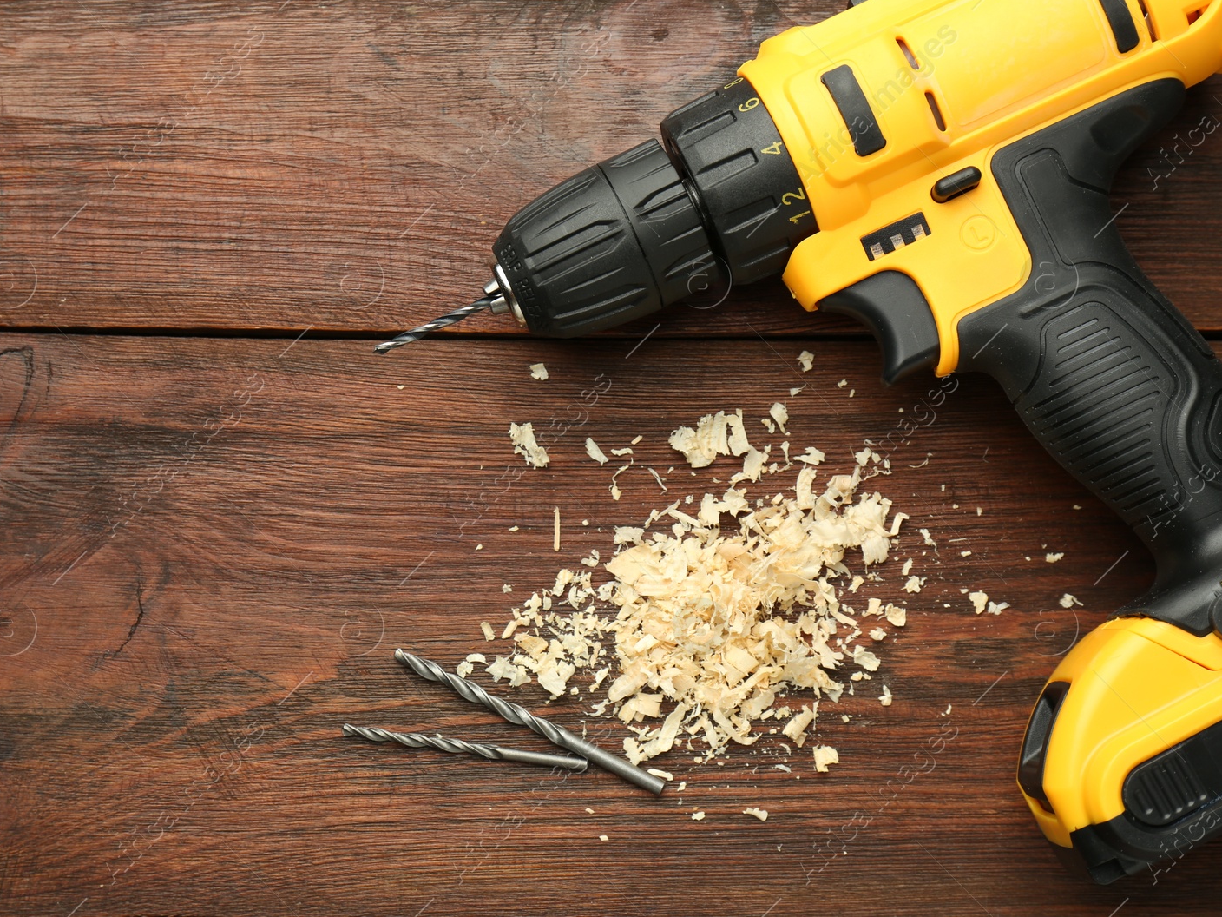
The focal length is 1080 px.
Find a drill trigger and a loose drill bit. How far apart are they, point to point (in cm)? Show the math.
Drill trigger: at (891, 319), depth: about 29.0 cm
Loose drill bit: at (530, 722), depth: about 32.0 cm
Offset across the image: about 15.1 cm
Depth offset = 32.0 - 29.0 = 3.0 cm
Total distance = sqrt(offset across the image^2 + depth offset^2) = sqrt(15.1^2 + 3.0^2) = 15.4 cm
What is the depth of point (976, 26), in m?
0.273
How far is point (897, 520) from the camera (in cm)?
32.2
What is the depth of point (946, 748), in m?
0.321
